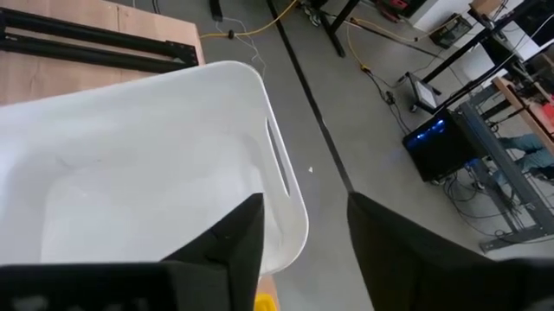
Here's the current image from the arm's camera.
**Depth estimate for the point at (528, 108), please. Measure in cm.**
206.8 cm

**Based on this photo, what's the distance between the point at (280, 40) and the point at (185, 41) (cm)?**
201.9 cm

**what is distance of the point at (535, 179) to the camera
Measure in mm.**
2487 mm

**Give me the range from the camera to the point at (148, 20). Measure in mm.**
592 mm

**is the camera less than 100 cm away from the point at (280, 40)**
no

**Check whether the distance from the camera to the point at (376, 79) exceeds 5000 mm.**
no

